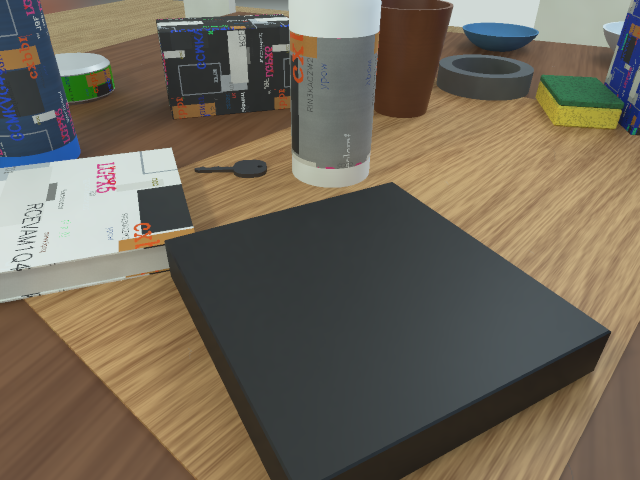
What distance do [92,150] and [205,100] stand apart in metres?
0.118

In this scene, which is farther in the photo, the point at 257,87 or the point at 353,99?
the point at 257,87

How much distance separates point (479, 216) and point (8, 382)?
27.8 cm

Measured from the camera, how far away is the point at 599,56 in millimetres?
720

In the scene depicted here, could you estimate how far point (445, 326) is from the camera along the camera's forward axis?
206 mm

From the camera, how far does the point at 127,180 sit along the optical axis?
328 millimetres

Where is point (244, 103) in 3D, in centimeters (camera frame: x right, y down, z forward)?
(-7.5, -13.6, 49.4)

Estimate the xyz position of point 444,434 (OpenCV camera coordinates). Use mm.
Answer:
(44, 69, 175)

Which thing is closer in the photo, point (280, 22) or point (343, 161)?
point (343, 161)

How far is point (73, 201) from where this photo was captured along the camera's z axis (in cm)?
30.4

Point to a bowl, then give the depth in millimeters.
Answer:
(499,41), 706 millimeters

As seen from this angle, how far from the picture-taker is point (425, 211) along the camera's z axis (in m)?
0.285

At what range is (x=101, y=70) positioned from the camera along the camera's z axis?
517mm

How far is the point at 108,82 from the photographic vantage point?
0.531 meters

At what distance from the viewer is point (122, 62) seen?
0.659 meters

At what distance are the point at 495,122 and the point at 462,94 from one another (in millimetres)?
80

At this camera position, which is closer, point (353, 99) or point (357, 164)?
point (353, 99)

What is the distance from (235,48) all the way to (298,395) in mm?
378

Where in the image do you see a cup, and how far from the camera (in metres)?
(409, 55), 0.448 metres
